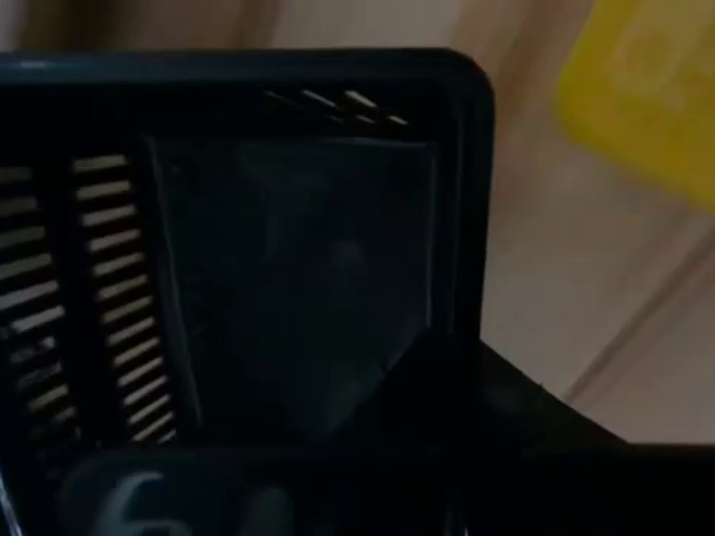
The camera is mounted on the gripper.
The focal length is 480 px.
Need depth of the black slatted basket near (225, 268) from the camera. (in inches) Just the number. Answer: 7.0
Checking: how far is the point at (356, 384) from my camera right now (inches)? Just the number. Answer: 7.1
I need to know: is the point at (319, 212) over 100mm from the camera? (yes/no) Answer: yes
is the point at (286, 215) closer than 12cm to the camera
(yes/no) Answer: no
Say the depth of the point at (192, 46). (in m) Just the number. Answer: 0.150
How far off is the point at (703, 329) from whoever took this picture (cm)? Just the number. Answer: 13.9
